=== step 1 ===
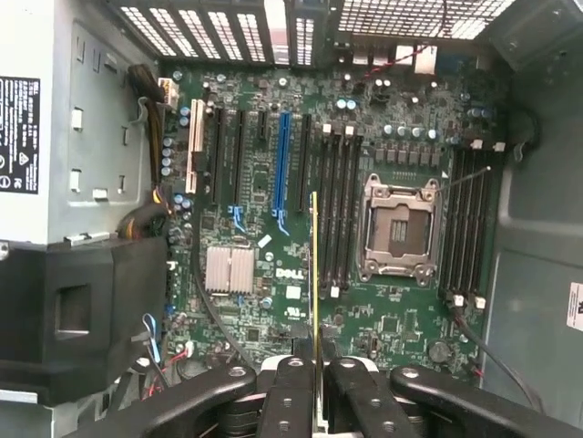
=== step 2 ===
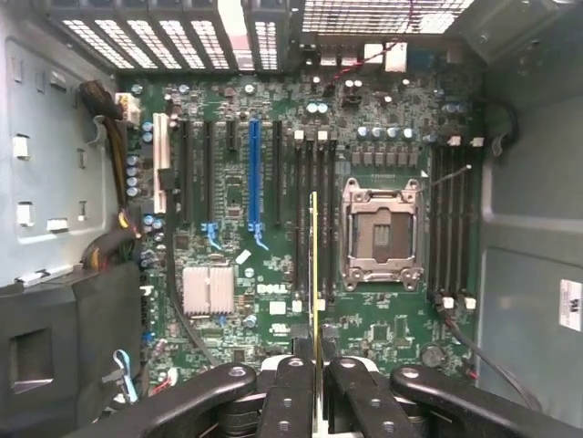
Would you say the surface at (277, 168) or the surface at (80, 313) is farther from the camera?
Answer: the surface at (277, 168)
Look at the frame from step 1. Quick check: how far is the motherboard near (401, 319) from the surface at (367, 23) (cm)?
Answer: roughly 26.7cm
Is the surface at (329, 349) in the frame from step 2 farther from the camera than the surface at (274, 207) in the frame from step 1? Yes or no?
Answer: no
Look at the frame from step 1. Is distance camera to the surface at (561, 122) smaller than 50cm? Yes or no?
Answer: yes
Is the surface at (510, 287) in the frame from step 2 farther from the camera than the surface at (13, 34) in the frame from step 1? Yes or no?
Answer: yes
